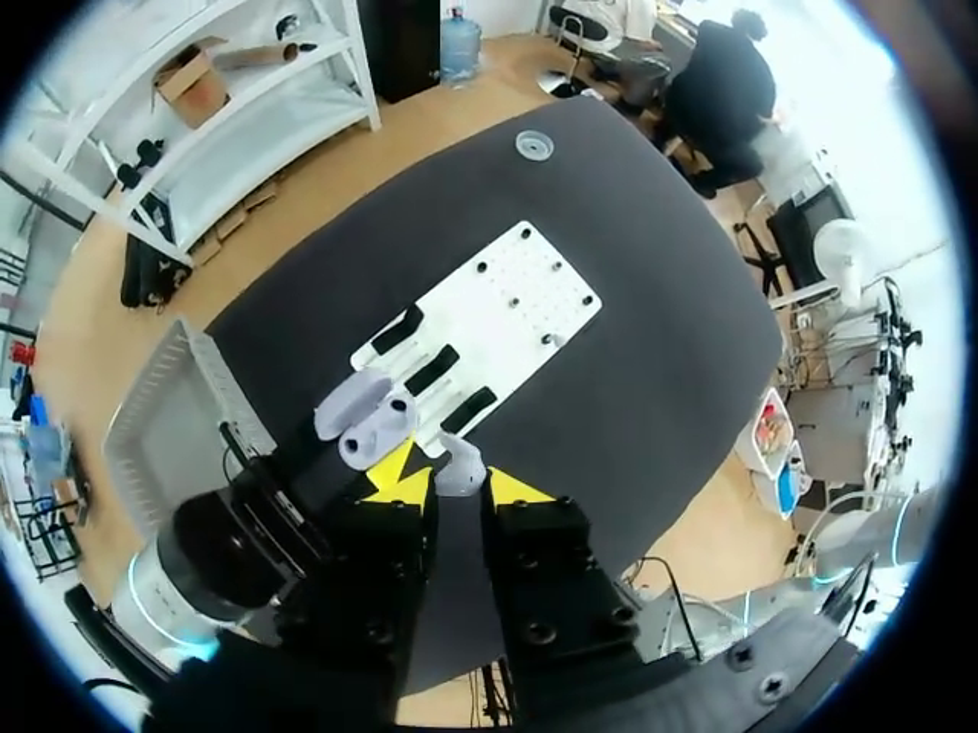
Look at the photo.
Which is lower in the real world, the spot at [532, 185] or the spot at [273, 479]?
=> The spot at [532, 185]
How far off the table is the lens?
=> 39 centimeters
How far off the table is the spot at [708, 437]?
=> 0 centimeters
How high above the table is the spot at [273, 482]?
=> 21 centimeters
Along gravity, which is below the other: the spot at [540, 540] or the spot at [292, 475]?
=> The spot at [292, 475]
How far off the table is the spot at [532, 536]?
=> 31 centimeters
